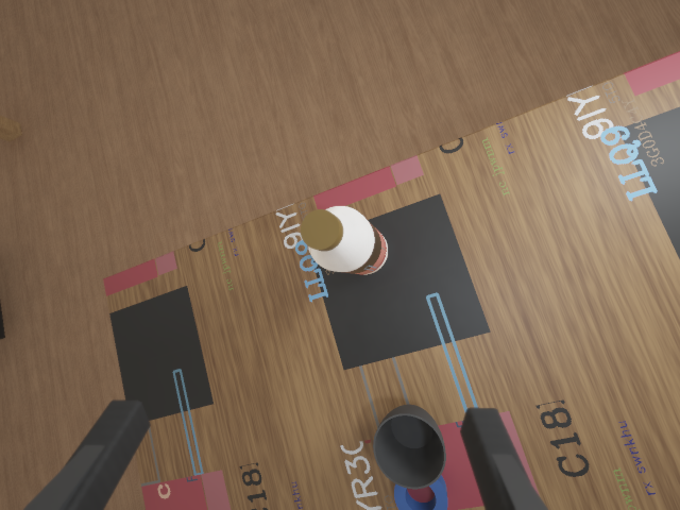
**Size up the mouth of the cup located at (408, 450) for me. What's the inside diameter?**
6.5 cm

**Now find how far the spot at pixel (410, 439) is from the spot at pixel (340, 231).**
26.9 cm

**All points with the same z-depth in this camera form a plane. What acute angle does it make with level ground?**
16 deg

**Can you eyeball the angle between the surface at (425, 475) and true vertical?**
5 deg

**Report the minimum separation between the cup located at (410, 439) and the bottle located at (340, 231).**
14.3 cm

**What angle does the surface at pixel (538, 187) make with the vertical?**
90 deg

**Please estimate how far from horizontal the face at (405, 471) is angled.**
82 deg

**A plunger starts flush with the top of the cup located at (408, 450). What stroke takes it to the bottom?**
5.5 cm

